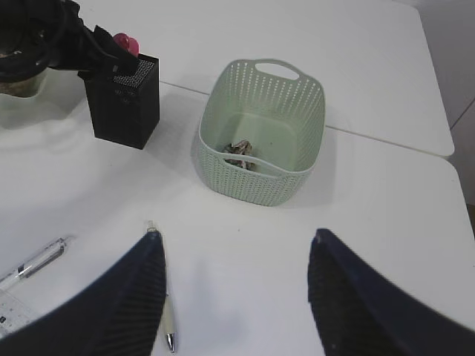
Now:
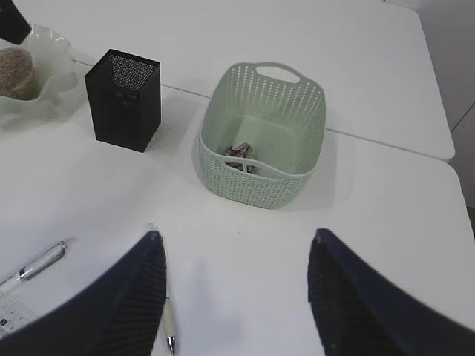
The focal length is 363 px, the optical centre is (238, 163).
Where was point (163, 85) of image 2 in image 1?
[162, 82]
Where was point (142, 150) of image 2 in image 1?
[141, 147]
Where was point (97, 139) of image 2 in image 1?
[96, 136]
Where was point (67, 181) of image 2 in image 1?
[65, 178]
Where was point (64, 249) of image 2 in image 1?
[63, 247]
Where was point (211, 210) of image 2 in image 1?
[211, 207]
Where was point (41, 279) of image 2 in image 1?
[40, 276]
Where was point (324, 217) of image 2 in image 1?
[324, 215]
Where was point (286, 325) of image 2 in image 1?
[285, 322]
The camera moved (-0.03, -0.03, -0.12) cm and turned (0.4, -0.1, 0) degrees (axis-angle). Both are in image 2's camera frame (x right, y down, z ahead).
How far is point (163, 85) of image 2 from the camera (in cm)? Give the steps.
Match in image 1: (162, 82)
Lens distortion: small
Without the rotation = (162, 82) rotated by (-0.4, 0.1, 0) degrees = (163, 85)
Shift in x = 163 − 163 = 0 px, too small to triangulate
Estimated depth ≈ 63.3 cm
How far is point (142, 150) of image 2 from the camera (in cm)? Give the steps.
Match in image 1: (141, 147)
Lens distortion: small
Without the rotation = (141, 147) rotated by (-0.4, 0.1, 0) degrees = (142, 150)
Shift in x = 142 − 142 = 0 px, too small to triangulate
Estimated depth ≈ 52.1 cm
